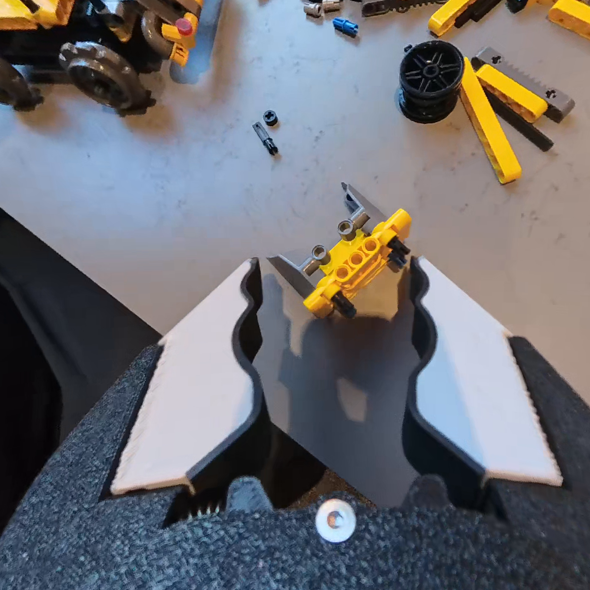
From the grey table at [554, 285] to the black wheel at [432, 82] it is 11.2cm.
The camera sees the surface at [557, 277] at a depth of 14.4cm.
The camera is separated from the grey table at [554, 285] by 14.4cm.
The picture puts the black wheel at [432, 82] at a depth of 16.2cm.
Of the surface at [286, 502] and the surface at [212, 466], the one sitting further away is the surface at [286, 502].
